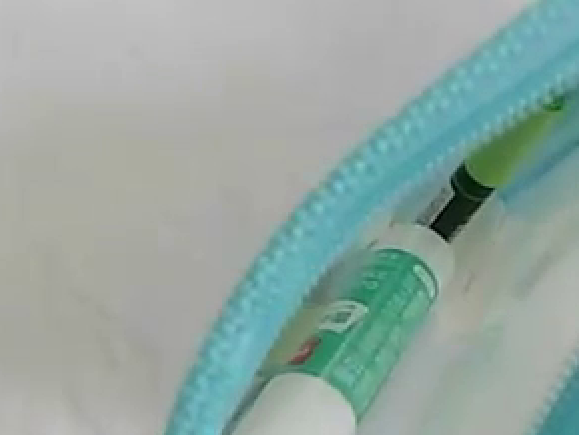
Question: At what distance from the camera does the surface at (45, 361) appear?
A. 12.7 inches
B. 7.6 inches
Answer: A

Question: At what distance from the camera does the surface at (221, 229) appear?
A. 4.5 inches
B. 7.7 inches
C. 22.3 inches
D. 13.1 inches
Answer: D

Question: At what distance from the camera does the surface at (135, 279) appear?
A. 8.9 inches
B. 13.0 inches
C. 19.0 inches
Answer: B

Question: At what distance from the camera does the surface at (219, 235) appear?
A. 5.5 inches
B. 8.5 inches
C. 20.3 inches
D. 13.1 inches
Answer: D

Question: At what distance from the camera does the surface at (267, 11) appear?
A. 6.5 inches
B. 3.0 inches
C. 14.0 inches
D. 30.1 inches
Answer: C

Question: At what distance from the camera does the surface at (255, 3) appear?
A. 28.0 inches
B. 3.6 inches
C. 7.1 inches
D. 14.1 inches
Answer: D

